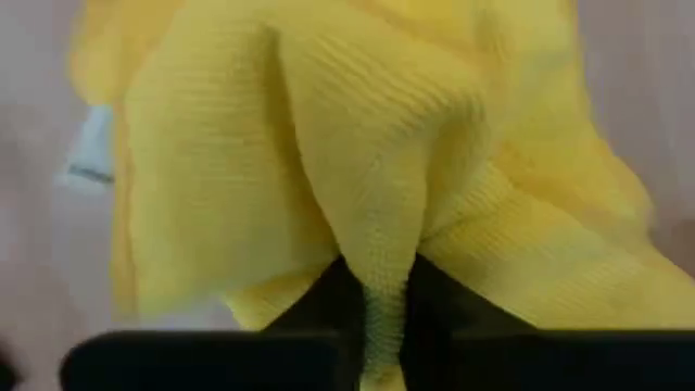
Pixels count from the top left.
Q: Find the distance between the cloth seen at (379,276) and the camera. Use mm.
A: 84 millimetres
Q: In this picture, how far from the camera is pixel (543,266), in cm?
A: 9.9 centimetres
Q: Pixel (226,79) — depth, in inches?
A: 3.3 inches
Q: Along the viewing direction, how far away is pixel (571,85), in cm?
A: 10.7 centimetres
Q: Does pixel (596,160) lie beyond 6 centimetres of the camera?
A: yes
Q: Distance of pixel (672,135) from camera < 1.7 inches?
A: no
